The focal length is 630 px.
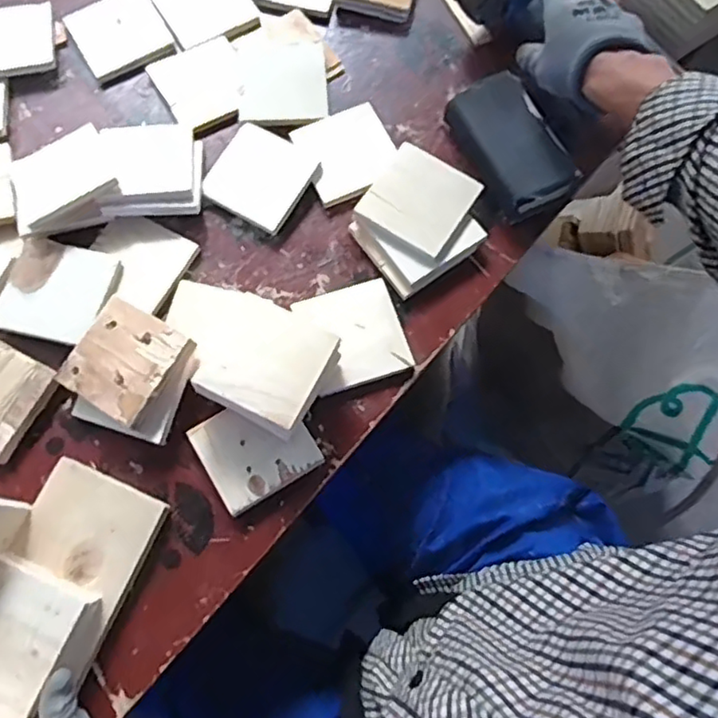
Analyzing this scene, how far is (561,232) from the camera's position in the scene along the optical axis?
947mm

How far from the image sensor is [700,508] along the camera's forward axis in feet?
3.820

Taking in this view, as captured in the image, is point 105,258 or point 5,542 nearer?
point 5,542

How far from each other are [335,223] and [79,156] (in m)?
0.253

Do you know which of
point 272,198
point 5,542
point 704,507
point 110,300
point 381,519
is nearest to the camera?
point 5,542

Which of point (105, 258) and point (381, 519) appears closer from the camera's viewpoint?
point (105, 258)

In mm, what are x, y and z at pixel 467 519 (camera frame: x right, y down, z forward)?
(103, 153, 606)

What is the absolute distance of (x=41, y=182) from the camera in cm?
58.7

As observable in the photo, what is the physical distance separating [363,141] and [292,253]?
0.444ft

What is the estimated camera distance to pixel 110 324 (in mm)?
541

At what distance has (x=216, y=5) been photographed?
0.678 meters

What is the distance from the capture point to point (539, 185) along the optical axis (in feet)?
1.975

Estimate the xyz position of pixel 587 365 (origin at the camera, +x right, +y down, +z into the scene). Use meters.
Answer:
(0.242, 0.007, 0.682)

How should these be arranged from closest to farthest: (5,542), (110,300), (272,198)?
(5,542) → (110,300) → (272,198)

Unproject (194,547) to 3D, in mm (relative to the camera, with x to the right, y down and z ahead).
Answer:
(-139, 159, 526)

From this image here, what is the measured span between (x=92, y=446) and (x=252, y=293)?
7.72 inches

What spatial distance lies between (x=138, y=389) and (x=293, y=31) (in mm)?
415

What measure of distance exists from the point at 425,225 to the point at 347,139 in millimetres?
127

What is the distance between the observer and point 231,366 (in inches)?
20.07

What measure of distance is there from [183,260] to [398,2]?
1.196ft

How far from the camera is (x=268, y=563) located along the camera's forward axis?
0.770m

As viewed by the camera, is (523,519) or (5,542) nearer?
(5,542)

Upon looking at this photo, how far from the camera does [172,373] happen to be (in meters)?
0.526
